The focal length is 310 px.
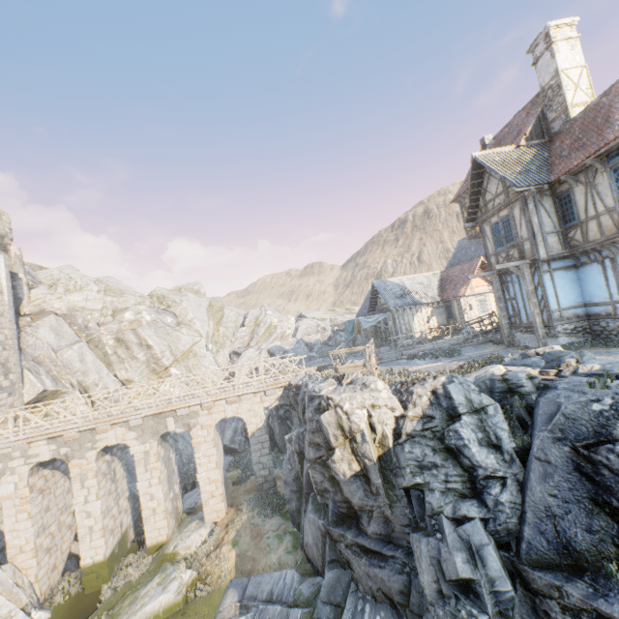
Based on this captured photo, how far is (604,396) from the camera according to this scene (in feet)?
23.3

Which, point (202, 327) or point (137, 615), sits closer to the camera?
point (137, 615)

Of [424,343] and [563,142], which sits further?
[424,343]

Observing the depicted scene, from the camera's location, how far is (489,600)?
7.06 metres

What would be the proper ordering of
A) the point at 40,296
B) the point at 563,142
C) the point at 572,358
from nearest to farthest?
the point at 572,358 → the point at 563,142 → the point at 40,296

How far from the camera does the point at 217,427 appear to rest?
1977cm

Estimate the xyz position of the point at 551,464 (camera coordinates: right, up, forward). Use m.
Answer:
(5.69, -3.65, 7.27)

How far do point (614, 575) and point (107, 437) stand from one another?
19.6 metres

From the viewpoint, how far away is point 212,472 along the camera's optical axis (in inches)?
681

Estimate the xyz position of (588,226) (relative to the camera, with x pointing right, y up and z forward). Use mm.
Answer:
(10882, 3225, 12070)

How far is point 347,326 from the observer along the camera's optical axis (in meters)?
30.0

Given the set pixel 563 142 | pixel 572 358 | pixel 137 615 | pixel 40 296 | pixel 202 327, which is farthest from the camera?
pixel 202 327

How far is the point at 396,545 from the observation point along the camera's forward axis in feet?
30.3

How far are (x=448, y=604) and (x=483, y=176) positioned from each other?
57.8ft

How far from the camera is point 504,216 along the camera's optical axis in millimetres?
15086

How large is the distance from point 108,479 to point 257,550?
966 centimetres

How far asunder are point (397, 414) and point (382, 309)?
21338 mm

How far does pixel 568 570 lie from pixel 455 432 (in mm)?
3297

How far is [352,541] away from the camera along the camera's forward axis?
10.1 m

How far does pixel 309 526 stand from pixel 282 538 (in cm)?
322

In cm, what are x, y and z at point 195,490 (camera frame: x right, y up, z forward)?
(-853, -1361, 2323)

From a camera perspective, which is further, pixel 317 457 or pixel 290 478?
pixel 290 478

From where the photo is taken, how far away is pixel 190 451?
27969mm
